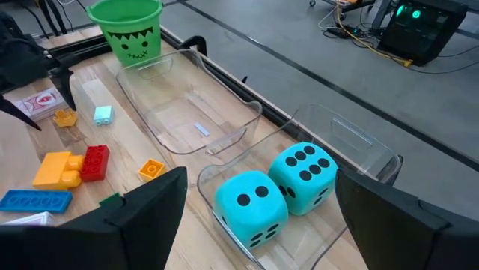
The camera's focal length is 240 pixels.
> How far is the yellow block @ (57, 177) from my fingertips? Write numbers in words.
sixteen inches
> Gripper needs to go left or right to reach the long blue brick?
left
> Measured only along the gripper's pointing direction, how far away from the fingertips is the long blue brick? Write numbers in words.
nine inches
